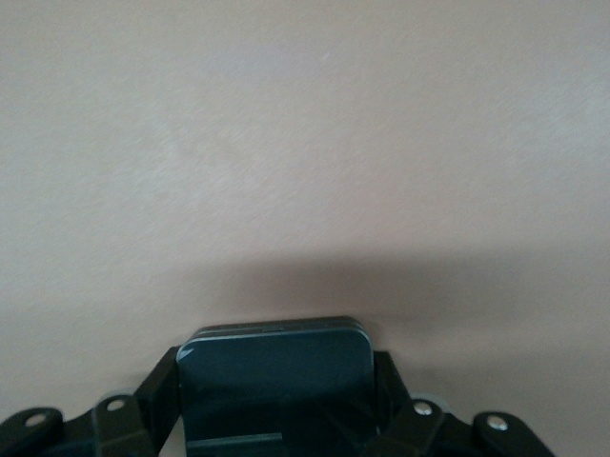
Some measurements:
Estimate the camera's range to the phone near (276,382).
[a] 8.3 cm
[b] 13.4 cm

[b]

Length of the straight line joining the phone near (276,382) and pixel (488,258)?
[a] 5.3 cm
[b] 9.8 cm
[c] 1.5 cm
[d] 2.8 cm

[b]

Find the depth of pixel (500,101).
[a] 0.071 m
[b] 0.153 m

[b]

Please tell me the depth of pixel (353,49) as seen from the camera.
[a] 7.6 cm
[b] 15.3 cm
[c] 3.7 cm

[b]

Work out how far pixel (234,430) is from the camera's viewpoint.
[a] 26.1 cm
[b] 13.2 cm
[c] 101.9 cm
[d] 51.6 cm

[b]

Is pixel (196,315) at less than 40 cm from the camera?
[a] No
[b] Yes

[b]

